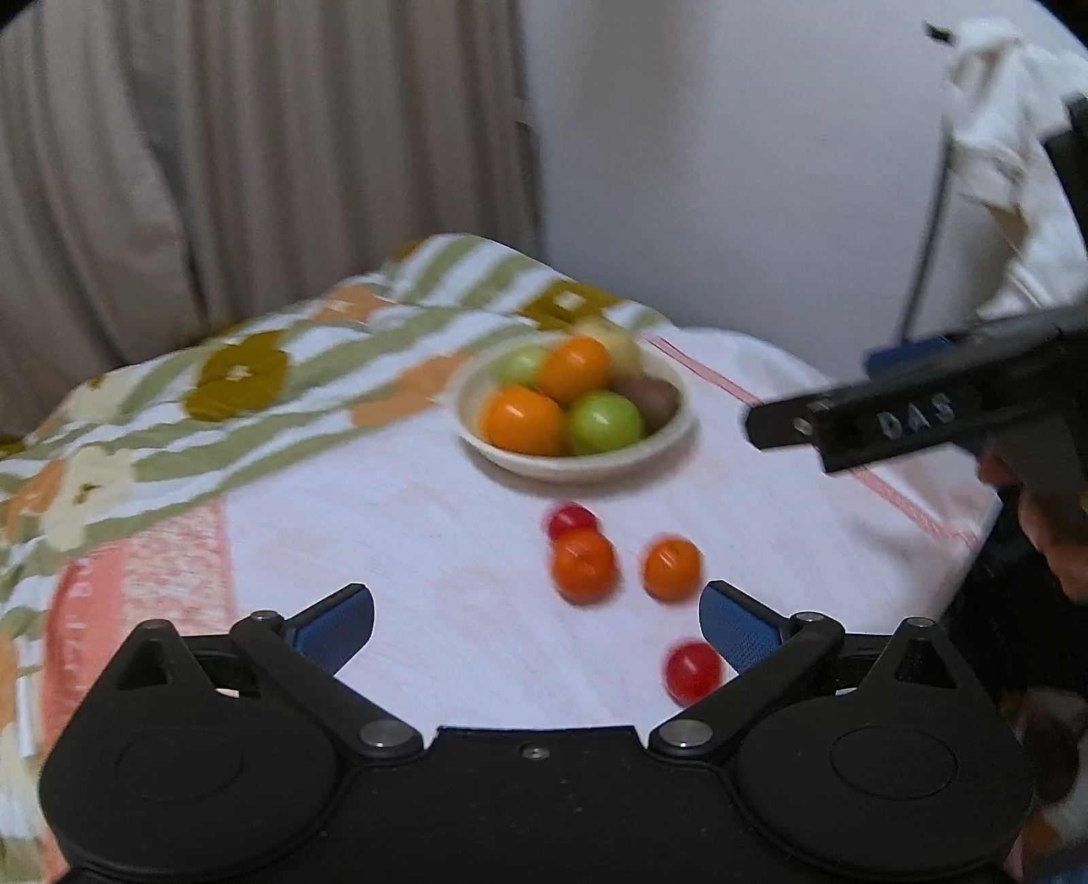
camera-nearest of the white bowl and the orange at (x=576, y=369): orange
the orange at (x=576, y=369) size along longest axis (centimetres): 5.9
